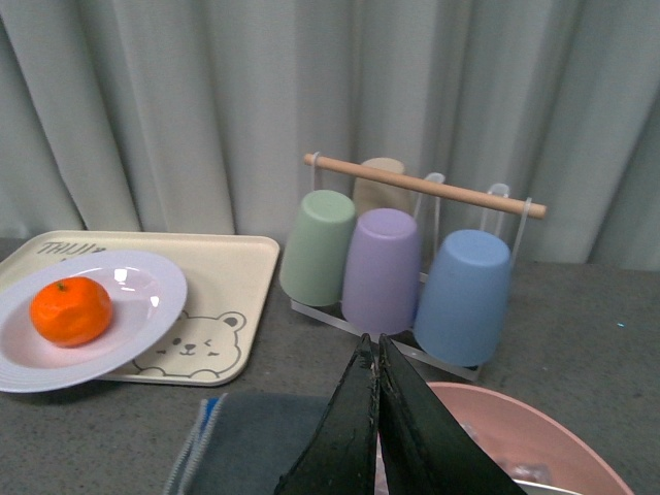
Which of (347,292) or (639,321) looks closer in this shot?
(347,292)

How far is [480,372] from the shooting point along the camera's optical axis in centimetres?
43.1

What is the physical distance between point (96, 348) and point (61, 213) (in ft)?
0.940

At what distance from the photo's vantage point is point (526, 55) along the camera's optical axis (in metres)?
0.459

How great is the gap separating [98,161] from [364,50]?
0.385 m

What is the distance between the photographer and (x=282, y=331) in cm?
48.4

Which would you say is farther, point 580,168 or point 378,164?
point 580,168

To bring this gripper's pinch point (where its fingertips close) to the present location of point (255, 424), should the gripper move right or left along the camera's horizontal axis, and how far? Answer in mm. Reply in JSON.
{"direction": "left", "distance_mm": 74}

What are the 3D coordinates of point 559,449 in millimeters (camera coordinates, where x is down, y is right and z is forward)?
(128, 149, 265)

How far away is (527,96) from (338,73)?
224 millimetres

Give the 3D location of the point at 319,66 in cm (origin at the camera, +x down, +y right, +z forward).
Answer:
(-21.6, -1.3, 47.6)

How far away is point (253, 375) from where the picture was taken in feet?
1.412

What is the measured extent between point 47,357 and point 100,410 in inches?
3.97

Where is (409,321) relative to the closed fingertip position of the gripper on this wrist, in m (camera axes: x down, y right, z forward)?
(0.044, 0.069, 0.297)

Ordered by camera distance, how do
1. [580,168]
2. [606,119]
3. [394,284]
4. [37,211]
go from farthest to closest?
[37,211], [580,168], [606,119], [394,284]

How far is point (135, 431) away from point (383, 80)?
0.468 meters

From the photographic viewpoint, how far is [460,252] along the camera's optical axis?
13.11 inches

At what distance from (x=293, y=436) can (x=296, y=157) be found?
335 mm

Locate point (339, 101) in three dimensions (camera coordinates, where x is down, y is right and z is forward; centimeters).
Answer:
(-18.8, 1.2, 51.0)

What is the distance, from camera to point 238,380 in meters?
0.426

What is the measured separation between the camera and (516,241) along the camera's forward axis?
385 mm

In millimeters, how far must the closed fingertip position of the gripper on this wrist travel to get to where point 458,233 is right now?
275

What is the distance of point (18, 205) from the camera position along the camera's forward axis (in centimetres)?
62.7

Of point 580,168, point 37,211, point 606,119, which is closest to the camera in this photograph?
point 606,119

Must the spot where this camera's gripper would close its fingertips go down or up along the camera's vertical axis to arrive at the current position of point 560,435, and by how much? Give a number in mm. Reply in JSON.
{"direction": "down", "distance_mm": 95}

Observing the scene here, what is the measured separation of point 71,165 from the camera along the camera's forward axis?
55.7 cm

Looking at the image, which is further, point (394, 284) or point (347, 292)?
point (347, 292)
